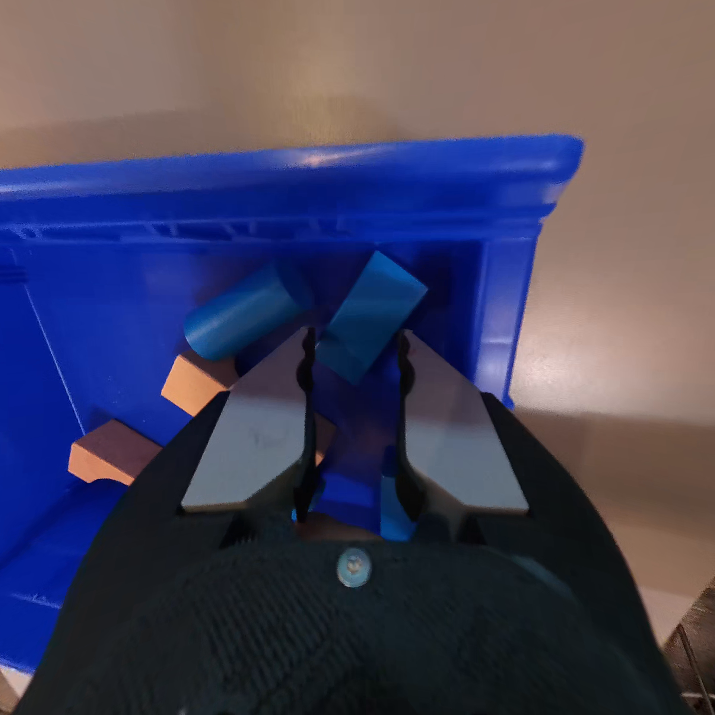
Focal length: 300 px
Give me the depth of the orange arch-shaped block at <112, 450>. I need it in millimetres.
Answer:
I'd say 204 millimetres.
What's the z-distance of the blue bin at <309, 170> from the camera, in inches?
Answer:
Roughly 1.9 inches from the viewpoint.
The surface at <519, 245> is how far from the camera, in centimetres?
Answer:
It's 9.0 centimetres away.
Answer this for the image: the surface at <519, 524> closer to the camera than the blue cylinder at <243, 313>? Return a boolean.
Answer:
true
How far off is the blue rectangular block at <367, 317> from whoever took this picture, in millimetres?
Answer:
Its depth is about 135 millimetres.
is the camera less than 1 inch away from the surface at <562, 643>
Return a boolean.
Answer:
false
